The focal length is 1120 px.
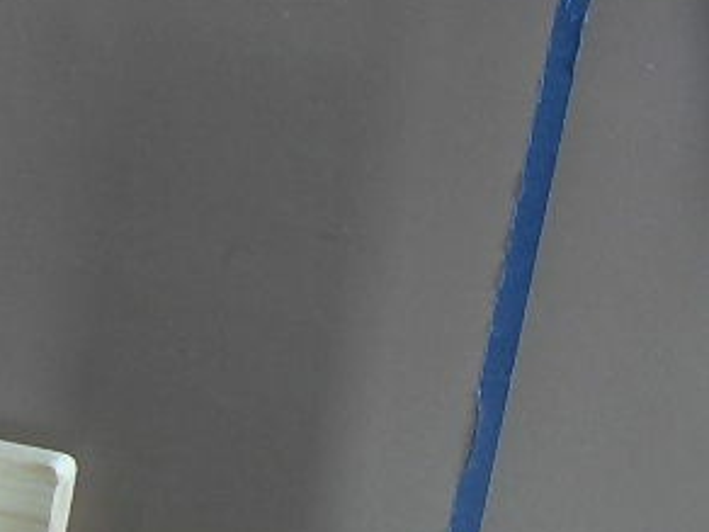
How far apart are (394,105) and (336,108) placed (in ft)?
0.063

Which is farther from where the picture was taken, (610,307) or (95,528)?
(95,528)

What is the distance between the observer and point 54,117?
14.94 inches

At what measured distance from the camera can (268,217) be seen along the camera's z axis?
373mm

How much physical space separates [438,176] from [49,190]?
5.01 inches

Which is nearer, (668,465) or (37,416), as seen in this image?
(668,465)

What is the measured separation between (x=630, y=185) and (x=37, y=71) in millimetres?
197

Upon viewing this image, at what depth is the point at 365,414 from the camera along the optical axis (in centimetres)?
37.3

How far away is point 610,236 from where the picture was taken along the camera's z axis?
360mm

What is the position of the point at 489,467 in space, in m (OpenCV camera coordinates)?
(0.044, 0.066, 0.369)

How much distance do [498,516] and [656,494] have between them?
0.171 ft

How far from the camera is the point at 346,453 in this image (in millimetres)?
375

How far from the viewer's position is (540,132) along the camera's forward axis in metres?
0.360

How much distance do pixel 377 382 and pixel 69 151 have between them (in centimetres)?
12.6

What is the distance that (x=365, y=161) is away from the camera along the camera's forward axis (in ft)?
1.207

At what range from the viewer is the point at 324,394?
375 mm

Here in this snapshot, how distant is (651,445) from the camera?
0.362 metres

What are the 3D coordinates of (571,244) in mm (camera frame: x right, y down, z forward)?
(71, -7, 361)

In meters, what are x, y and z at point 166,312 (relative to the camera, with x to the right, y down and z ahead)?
(-0.061, 0.015, 0.379)

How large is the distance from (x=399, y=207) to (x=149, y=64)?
9.4cm
